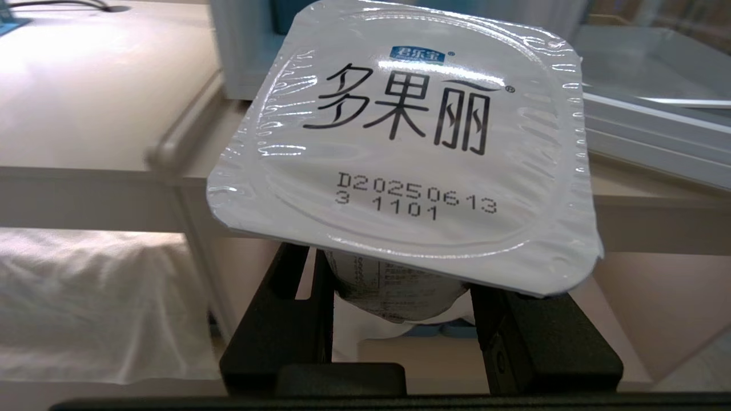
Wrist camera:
1. Depth check: which is nearer the camera, the point at 642,359 or the point at 95,179?
The point at 95,179
2. From where the camera sits, does the point at 149,104 lie nearer than the point at 196,142?
No
3. Between the point at 141,127 and the point at 149,104, what's the distance?
63 millimeters
4. Distance of the point at 141,127 from the lens?
454 millimeters
5. When you look at this photo, can you tell me which of the two, the point at 91,60 or the point at 611,261, is positioned farther away from the camera that took it?
The point at 611,261
